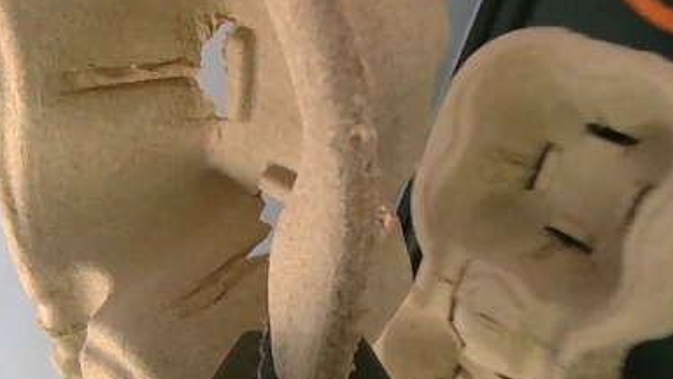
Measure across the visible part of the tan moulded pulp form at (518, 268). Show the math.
Actual span ≈ 10.0 cm
Edges: (413, 222), (666, 334)
Span in pixels = √((666 - 413)² + (334 - 222)²) = 277 px
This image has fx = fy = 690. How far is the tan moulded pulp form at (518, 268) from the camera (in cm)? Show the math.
Distance = focal length · actual span / span in pixels = 690 · 10.0 / 277 = 24.9 cm
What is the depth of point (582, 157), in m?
0.260
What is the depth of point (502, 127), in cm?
27.7
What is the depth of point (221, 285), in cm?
14.7
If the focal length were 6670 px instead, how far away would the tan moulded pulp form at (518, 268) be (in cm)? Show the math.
Distance = focal length · actual span / span in pixels = 6670 · 10.0 / 277 = 240.8 cm
